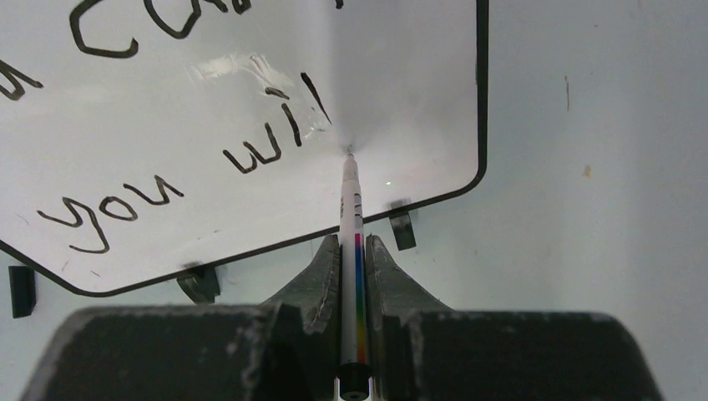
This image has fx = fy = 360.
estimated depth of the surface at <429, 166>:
22.2 cm.
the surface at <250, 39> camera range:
15.5 cm.
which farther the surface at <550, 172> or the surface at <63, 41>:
The surface at <550, 172>.
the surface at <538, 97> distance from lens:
26.1 cm.
